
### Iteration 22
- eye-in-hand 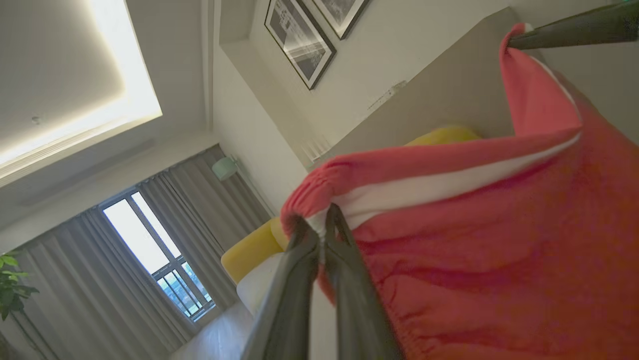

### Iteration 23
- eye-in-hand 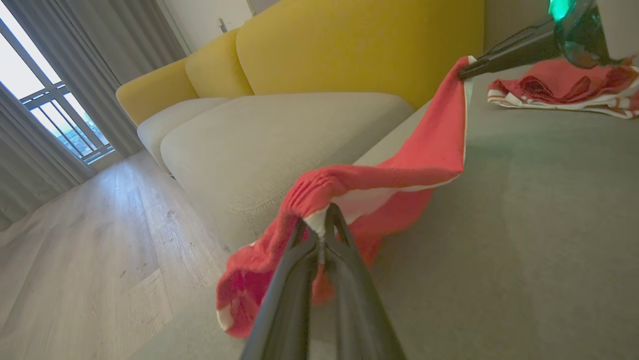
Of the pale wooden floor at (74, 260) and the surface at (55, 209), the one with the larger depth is the surface at (55, 209).
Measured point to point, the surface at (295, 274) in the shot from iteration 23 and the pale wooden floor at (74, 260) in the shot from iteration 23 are 177 cm apart.
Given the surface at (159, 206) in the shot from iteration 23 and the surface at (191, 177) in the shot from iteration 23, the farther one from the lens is the surface at (159, 206) in the shot from iteration 23.
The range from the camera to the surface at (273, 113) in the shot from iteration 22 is 205 cm.
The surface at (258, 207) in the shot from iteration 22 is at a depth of 373 cm.
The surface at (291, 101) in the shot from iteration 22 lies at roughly 214 cm from the camera.
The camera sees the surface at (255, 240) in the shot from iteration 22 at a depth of 272 cm.
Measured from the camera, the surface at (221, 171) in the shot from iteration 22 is 313 cm away.
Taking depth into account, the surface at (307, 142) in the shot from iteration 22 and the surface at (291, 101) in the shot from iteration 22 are 41 cm apart.
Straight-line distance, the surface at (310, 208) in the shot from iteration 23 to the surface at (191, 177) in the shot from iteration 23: 70 cm.
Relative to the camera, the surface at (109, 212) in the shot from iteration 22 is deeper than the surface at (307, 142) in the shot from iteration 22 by 100 cm.
